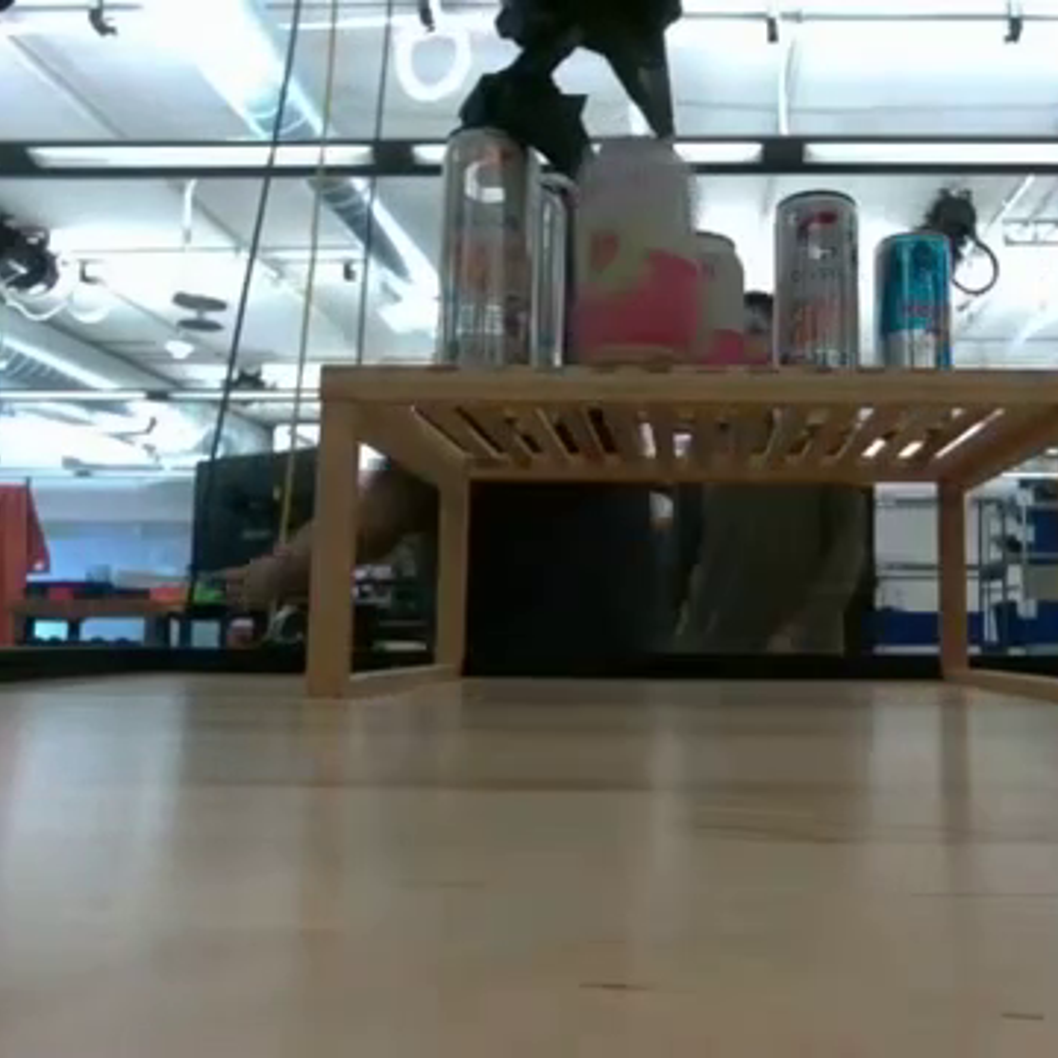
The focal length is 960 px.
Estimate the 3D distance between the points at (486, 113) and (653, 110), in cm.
11.9
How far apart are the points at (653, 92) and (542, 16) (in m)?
0.093
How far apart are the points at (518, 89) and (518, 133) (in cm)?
2.7
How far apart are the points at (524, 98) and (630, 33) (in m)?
0.090
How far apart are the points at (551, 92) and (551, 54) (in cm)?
2.8
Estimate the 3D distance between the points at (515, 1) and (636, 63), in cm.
8.2
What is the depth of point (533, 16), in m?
0.526
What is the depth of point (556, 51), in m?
0.534
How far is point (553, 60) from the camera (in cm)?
53.9
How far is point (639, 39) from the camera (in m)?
0.492
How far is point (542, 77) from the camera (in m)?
0.552
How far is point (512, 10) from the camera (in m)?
0.513
